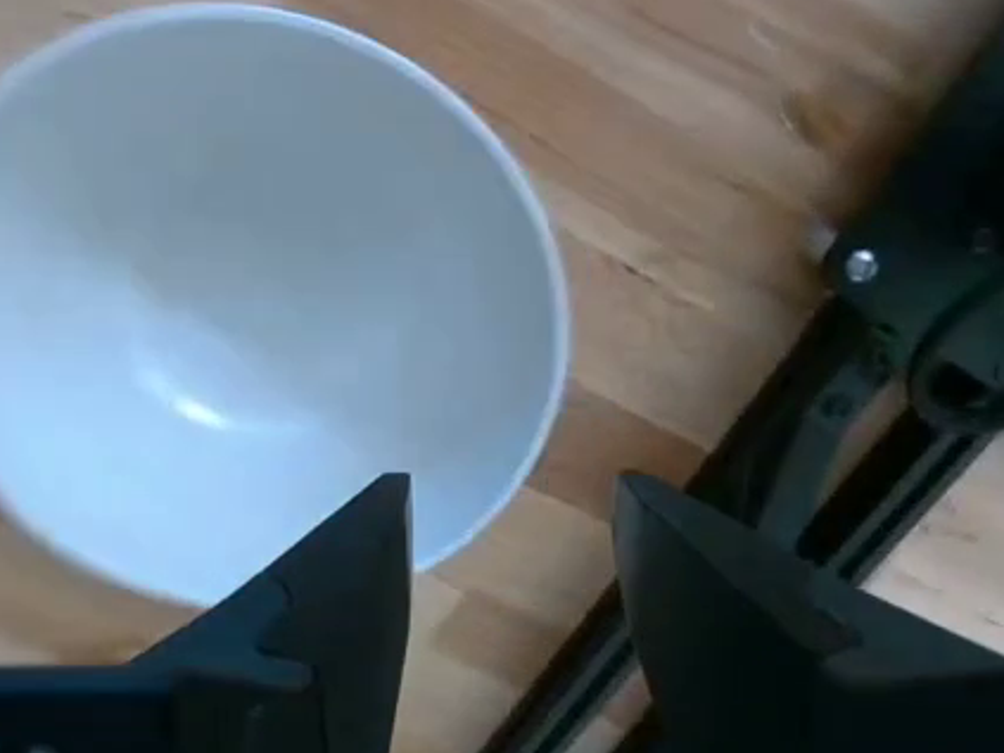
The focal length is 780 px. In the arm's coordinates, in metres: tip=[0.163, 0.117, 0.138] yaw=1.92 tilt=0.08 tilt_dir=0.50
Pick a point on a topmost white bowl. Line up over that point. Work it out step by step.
Topmost white bowl: pixel (236, 288)
Where the gripper would land: (486, 280)
Error right in the image ≈ -0.076 m
Error up in the image ≈ -0.015 m
Image right, in the arm's axes = (cos(yaw), sin(yaw)) = (cos(1.92), sin(1.92)) = (-0.342, 0.940)
Image up, in the arm's axes = (-sin(yaw), cos(yaw)) = (-0.940, -0.342)
Move = error right × image right + error up × image up = -0.076 × (-0.342, 0.940) + (-0.015) × (-0.940, -0.342) = (0.040, -0.066) m
Goal = tip + move = (0.163, 0.117) + (0.040, -0.066) = (0.203, 0.051) m
Distance to move = √(0.040² + (-0.066)²) = 0.077 m
Lined up already (within 0.02 m)? 0.077 ≥ 0.02, so no
